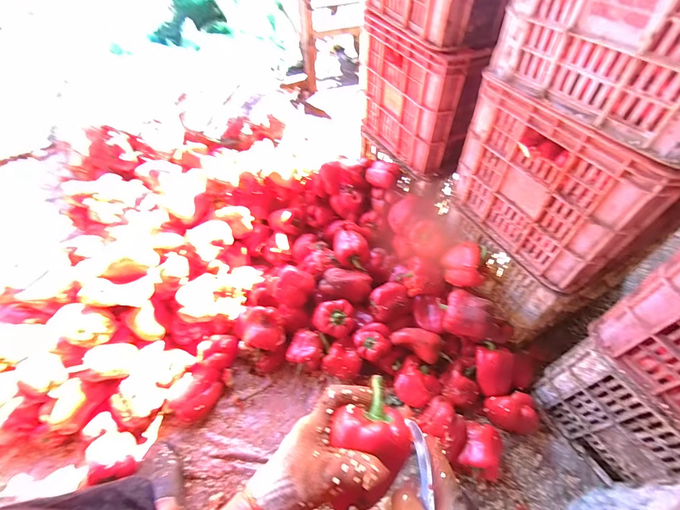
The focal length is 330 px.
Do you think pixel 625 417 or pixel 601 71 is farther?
pixel 625 417

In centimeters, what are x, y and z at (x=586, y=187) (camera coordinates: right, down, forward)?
(38.3, -10.6, 50.7)

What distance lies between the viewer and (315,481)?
30.0 cm

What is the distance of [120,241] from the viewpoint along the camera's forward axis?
3.153 ft

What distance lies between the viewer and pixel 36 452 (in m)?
0.74

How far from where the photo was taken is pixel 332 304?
0.80m

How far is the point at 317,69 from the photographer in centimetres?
193.5

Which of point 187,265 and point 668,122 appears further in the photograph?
point 187,265

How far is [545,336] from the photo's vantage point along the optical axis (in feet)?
2.88

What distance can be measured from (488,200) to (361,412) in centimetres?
55.6

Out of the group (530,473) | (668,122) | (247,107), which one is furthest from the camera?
(247,107)

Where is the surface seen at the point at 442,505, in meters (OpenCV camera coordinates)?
(0.087, 0.213, 0.277)

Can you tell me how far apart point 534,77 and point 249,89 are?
1.25 meters

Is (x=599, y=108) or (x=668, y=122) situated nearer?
(x=668, y=122)

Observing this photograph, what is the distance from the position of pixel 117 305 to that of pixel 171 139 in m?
0.81

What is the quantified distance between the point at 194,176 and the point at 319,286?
2.138ft

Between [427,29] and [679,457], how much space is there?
852 mm

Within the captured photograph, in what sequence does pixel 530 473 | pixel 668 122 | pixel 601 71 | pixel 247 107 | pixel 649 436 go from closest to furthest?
pixel 668 122 < pixel 601 71 < pixel 649 436 < pixel 530 473 < pixel 247 107

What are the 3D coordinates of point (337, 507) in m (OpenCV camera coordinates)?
(-0.003, 0.252, 0.325)

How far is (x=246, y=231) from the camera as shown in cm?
97.5

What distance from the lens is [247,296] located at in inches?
35.31

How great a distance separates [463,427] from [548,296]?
1.068ft

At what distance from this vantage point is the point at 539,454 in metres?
0.72
